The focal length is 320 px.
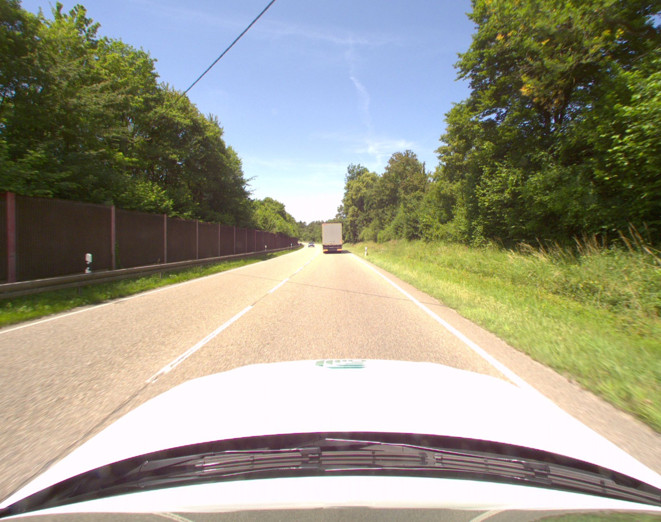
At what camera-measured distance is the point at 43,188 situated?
10575 mm

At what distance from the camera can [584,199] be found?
28.9 feet

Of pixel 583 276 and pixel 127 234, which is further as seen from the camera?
pixel 127 234

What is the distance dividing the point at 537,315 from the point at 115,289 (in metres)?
11.9

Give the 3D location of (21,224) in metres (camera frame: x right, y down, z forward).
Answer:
(-8.85, -1.06, 9.19)

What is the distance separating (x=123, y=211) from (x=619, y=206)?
56.9 ft

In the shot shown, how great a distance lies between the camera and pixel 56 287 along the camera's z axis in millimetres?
8171

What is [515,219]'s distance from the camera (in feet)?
42.0

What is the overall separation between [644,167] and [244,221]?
32.1m

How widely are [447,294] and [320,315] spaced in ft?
11.7

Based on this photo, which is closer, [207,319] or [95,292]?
[207,319]

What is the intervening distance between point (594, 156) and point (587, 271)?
403cm

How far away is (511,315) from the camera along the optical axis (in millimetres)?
5444

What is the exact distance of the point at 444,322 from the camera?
5.88m

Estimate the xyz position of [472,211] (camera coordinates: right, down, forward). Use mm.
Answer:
(7719, -2668, 16745)

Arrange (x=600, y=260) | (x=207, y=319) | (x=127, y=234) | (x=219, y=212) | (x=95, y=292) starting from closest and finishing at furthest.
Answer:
(x=207, y=319) < (x=600, y=260) < (x=95, y=292) < (x=127, y=234) < (x=219, y=212)

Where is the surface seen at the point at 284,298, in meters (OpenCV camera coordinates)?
(-1.26, 0.99, 8.76)

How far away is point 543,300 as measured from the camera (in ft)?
24.1

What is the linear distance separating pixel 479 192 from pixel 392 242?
24561 millimetres

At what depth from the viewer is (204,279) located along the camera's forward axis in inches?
570

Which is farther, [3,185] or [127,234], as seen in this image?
[127,234]

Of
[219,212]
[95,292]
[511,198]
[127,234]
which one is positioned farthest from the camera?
[219,212]

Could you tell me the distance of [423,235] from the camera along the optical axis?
90.7 ft
